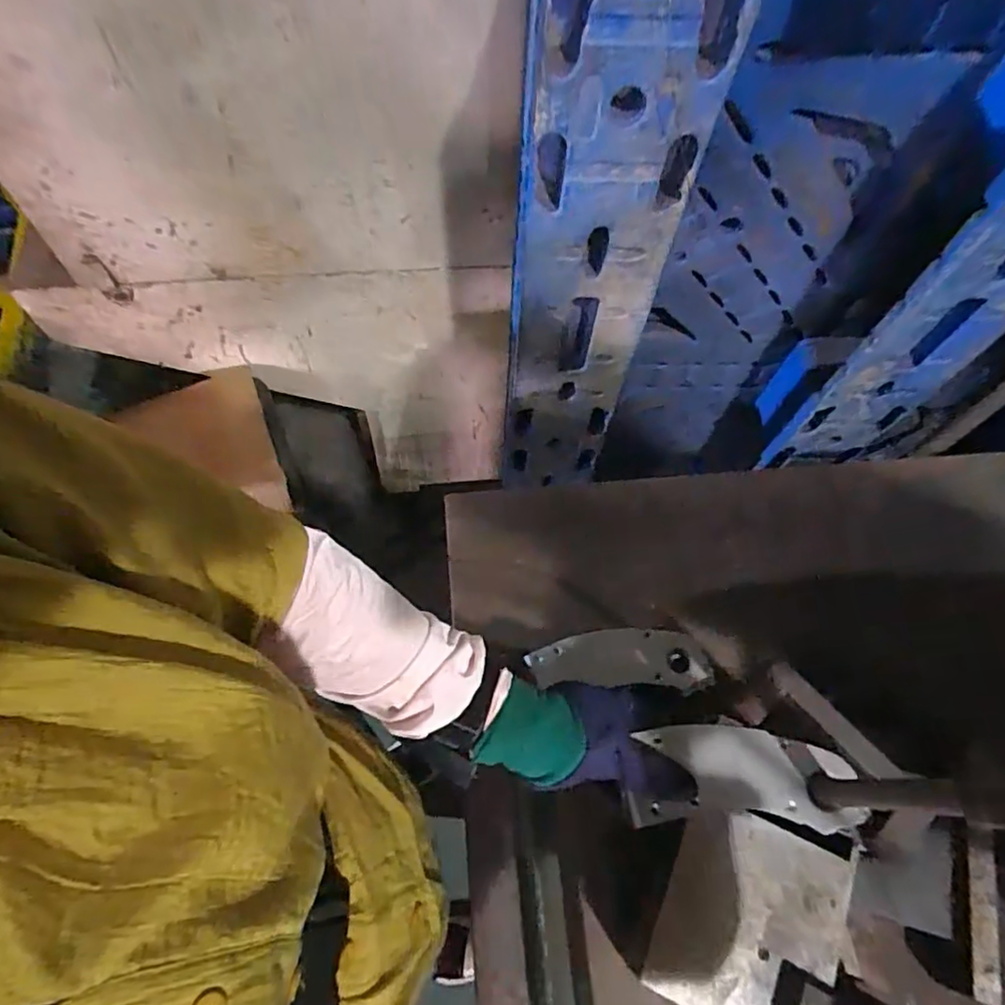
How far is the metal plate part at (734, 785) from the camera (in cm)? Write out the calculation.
Edges: (626, 801), (869, 811)
Physical span ≈ 17.8 cm
Span in pixels = √((869 - 626)² + (811 - 801)²) = 243 px
Focal length ≈ 590 px
Distance from the camera = focal length · physical span / span in pixels = 590 · 17.8 / 243 = 43.2 cm
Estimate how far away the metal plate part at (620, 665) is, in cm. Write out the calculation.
Edges: (524, 656), (711, 663)
Physical span ≈ 18.6 cm
Span in pixels = √((711 - 524)² + (663 - 656)²) = 187 px
Distance from the camera = focal length · physical span / span in pixels = 590 · 18.6 / 187 = 58.7 cm
